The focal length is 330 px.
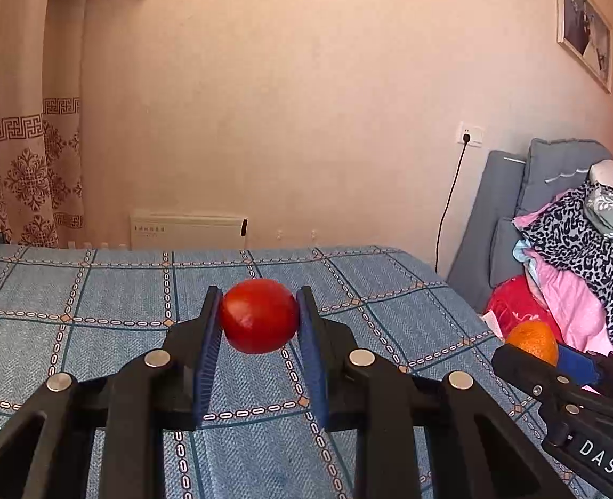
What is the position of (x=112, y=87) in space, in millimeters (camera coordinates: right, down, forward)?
(-580, -487, 781)

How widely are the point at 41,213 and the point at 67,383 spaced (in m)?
0.735

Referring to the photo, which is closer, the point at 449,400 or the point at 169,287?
the point at 449,400

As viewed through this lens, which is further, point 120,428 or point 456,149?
point 456,149

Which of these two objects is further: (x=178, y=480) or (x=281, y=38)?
(x=281, y=38)

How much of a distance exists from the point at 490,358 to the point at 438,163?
3.560ft

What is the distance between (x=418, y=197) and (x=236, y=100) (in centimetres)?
84.7

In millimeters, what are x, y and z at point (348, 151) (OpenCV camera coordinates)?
(159, -350, 1146)

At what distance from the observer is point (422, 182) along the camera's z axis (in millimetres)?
1316

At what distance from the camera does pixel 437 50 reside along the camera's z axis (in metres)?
1.048

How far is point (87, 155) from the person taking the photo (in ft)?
2.801

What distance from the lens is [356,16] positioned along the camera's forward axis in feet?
2.967

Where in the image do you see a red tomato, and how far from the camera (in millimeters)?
[258,316], 105 millimeters

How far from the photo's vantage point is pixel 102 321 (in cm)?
32.0

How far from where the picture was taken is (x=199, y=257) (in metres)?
0.492

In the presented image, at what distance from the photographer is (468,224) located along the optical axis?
4.990 ft

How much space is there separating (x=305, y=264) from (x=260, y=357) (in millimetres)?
213

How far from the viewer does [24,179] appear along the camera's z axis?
496 millimetres

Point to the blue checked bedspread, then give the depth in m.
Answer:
[90, 334], 0.296 m
